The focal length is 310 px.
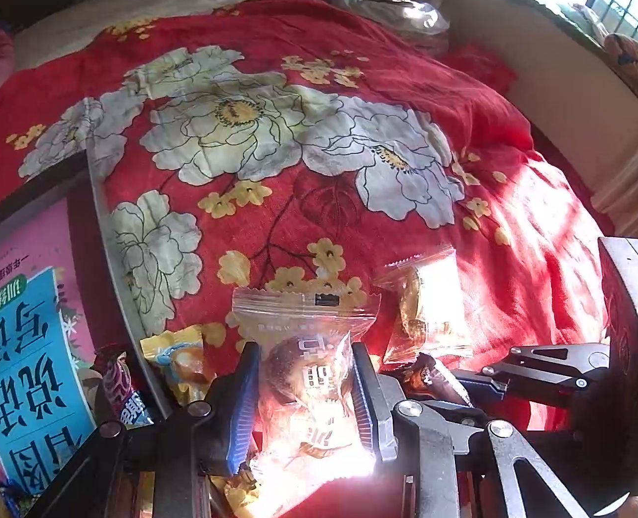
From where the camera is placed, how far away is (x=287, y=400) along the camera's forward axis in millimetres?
99

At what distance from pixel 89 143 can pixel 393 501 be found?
376 mm

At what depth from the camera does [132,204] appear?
19.6cm

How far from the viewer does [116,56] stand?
311mm

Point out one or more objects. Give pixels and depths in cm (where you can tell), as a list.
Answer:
- window [631, 8]
- purple wrapper [121, 384]: 11.9 cm
- red flowered bedspread [265, 142]: 22.8 cm
- open pink box [22, 354]
- yellow candy [181, 359]: 13.8 cm
- round brown pastry [302, 369]: 10.2 cm

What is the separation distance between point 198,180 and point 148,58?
283mm

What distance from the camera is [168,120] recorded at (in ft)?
0.769

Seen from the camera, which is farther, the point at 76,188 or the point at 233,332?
the point at 76,188

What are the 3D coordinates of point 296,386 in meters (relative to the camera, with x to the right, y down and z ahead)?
(-0.007, 0.044, 0.100)

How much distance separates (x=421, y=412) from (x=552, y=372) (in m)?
0.133

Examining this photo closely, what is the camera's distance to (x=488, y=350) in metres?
0.178

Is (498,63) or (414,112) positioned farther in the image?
(498,63)

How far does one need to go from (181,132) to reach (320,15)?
0.380m

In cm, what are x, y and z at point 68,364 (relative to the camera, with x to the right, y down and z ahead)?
(-15.8, 6.5, 13.6)

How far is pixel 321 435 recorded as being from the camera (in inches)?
3.66

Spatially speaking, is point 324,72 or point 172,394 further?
point 324,72

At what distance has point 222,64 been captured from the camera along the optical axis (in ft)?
0.947

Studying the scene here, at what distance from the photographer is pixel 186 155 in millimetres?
219
